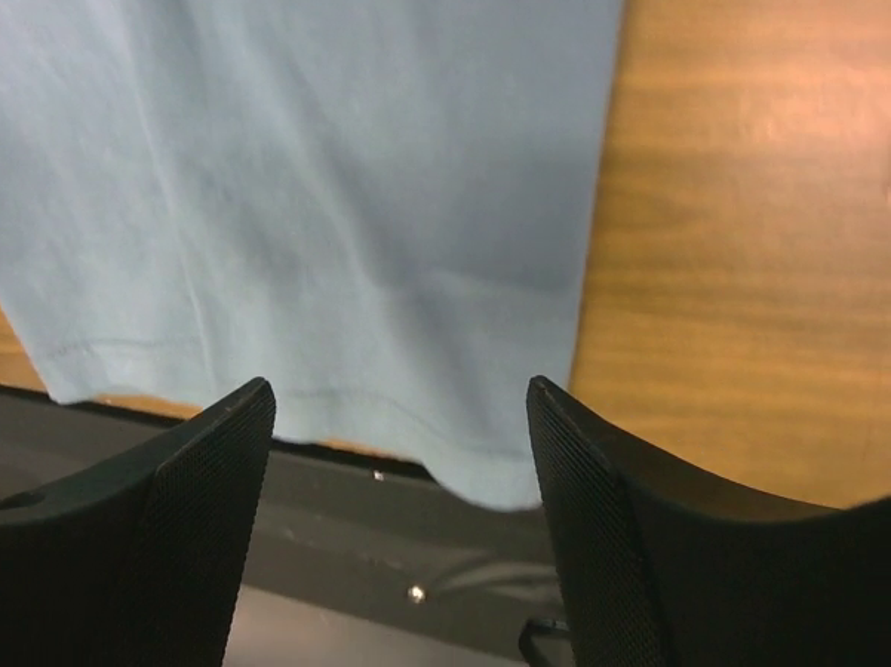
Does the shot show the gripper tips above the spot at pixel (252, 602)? Yes.
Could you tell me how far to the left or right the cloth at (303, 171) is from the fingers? Roughly 2.9 cm left.
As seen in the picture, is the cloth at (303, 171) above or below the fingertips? The cloth at (303, 171) appears above the fingertips in the picture.
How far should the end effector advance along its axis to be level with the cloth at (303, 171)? About 6.7 cm.
